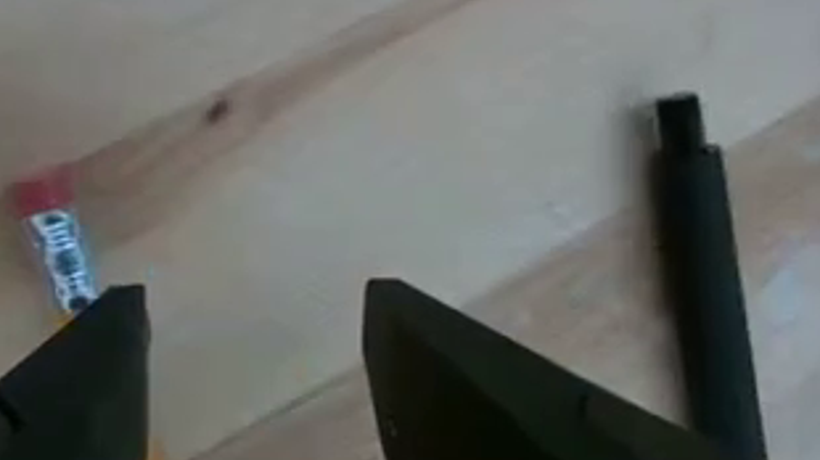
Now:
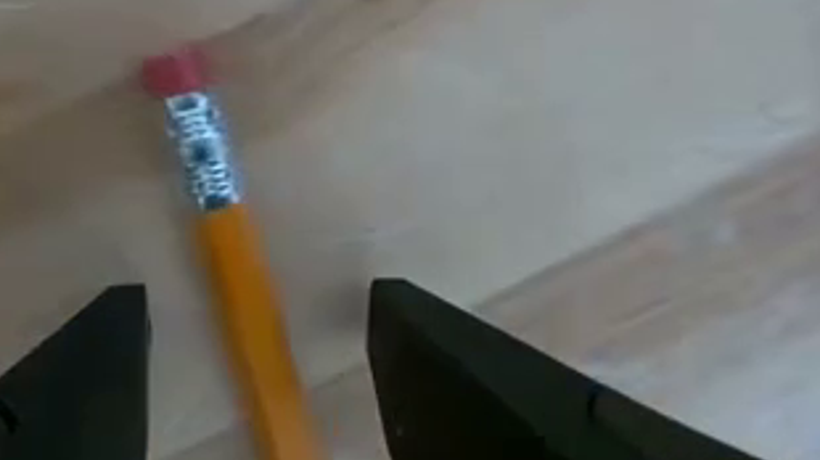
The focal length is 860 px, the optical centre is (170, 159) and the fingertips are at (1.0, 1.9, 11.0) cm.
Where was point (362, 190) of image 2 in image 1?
[205, 287]
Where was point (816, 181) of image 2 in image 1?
[592, 270]
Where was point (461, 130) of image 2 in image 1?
[290, 233]
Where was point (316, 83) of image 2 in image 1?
[162, 199]
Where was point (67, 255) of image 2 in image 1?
out of view
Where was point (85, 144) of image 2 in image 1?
out of view
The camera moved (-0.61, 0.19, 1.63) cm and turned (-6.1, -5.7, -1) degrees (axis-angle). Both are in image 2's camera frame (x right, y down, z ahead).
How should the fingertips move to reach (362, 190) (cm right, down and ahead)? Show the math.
Match in image 1: (205, 287)
Lens distortion: small
Without the rotation = (205, 287) rotated by (6.1, 5.7, 1) degrees = (289, 197)
Disparity in x = 289 - 362 = -73 px
Pixels from centre = 289 - 170 = 119 px
Depth = (focal length × move right - pixels from centre × move ahead) / disparity = (860 × (-0.61) - 119 × 1.63) / (-73) = (-524.6 - 193.97) / (-73) = -718.57 / (-73) = 9.8 cm
Right of the camera = (x - centre x) × depth / focal length = (362 - 170) × 9.8 / 860 = 2.2 cm
Down from the camera = (y - centre y) × depth / focal length = (190 - 159) × 9.8 / 860 = 0.4 cm
Offset = (right, down, depth) - fingertips = (2.2, 0.4, 9.8) - (1.0, 1.9, 11.0) = (1.2, -1.5, -1.2) cm
Between the fingers? no
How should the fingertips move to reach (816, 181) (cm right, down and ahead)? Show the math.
Match in image 1: (592, 270)
Lens distortion: small
Without the rotation = (592, 270) rotated by (6.1, 5.7, 1) degrees = (698, 190)
Disparity in x = 698 - 816 = -118 px
Pixels from centre = 698 - 170 = 528 px
Depth = (focal length × move right - pixels from centre × move ahead) / disparity = (860 × (-0.61) - 528 × 1.63) / (-118) = (-524.6 - 860.64) / (-118) = -1385.24 / (-118) = 11.7 cm
Right of the camera = (x - centre x) × depth / focal length = (816 - 170) × 11.7 / 860 = 8.8 cm
Down from the camera = (y - centre y) × depth / focal length = (181 - 159) × 11.7 / 860 = 0.3 cm
Offset = (right, down, depth) - fingertips = (8.8, 0.3, 11.7) - (1.0, 1.9, 11.0) = (7.8, -1.6, 0.7) cm
Between the fingers? no
